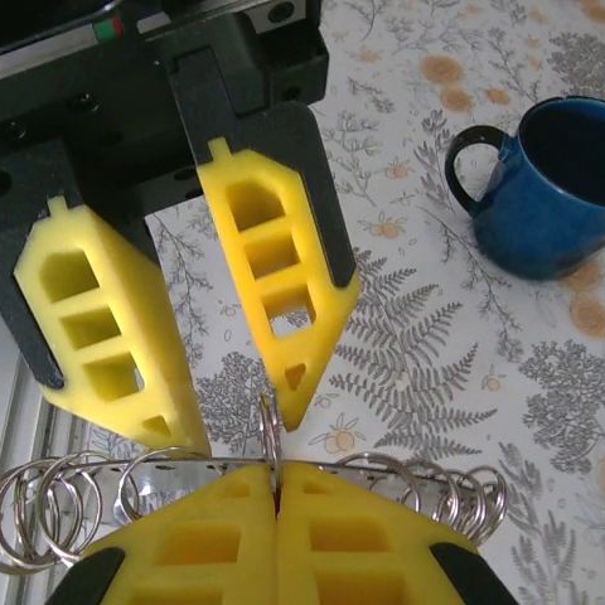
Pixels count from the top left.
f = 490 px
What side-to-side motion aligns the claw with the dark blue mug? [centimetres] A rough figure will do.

Looks like 21 cm to the right.

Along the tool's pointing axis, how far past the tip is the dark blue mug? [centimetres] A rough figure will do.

Looks like 26 cm.

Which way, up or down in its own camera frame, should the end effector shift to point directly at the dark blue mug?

Move up in the image.

